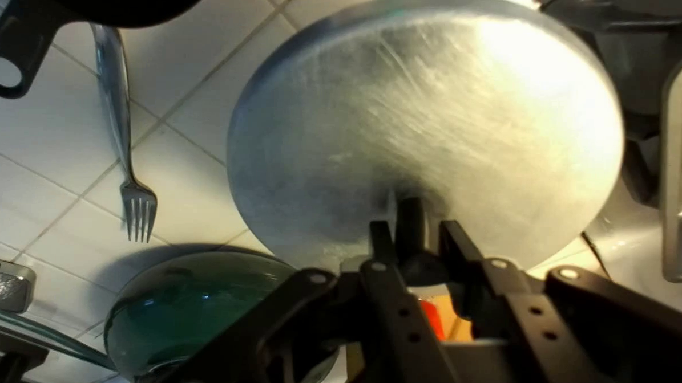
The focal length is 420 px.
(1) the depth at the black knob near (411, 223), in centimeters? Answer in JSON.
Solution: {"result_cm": 15.6}
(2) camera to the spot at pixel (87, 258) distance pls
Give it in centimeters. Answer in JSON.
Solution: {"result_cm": 39.2}
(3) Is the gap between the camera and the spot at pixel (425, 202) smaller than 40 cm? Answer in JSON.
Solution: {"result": true}
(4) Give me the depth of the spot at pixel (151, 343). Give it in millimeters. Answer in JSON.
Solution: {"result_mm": 343}
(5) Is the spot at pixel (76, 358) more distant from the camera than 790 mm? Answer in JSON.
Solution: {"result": false}
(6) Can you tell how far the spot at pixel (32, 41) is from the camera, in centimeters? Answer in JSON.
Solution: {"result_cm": 19.3}
